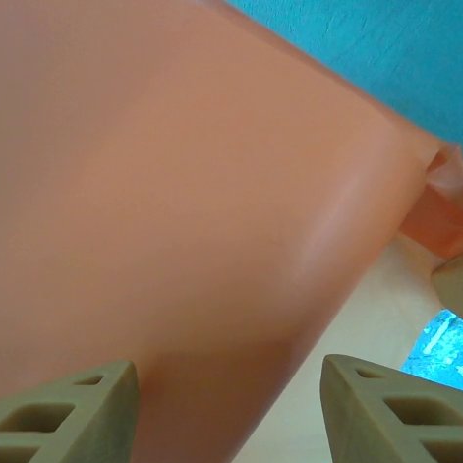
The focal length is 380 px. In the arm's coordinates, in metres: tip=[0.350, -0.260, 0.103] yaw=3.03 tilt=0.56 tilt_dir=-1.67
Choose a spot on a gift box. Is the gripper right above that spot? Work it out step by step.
Gift box: at (384, 305)
Spot straight below the gripper: (226, 367)
Offset right in the image ≈ 0.072 m
Offset up in the image ≈ 0.010 m
Image right, in the arm's axes = (cos(yaw), sin(yaw)) = (cos(3.03), sin(3.03)) = (-0.994, 0.111)
Image up, in the arm's axes = (-sin(yaw), cos(yaw)) = (-0.111, -0.994)
Move = offset right · image right + offset up · image up = 0.072 · (-0.994, 0.111) + 0.010 · (-0.111, -0.994) = (-0.073, -0.002) m
Target = tip + move = (0.350, -0.260) + (-0.073, -0.002) = (0.277, -0.262) m
Distance to move = √((-0.073)² + (-0.002)²) = 0.073 m
Lined up (within 0.02 m)? 0.073 ≥ 0.02, so no
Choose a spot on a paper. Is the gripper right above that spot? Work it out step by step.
Paper: at (129, 177)
Spot straight below the gripper: (226, 367)
Offset right in the image ≈ -0.028 m
Offset up in the image ≈ 0.050 m
Image right, in the arm's axes = (cos(yaw), sin(yaw)) = (cos(3.03), sin(3.03)) = (-0.994, 0.111)
Image up, in the arm's axes = (-sin(yaw), cos(yaw)) = (-0.111, -0.994)
Move = offset right · image right + offset up · image up = -0.028 · (-0.994, 0.111) + 0.050 · (-0.111, -0.994) = (0.022, -0.053) m
Target = tip + move = (0.350, -0.260) + (0.022, -0.053) = (0.372, -0.313) m
Distance to move = √(0.022² + (-0.053)²) = 0.057 m
Lined up (within 0.02 m)? 0.057 ≥ 0.02, so no
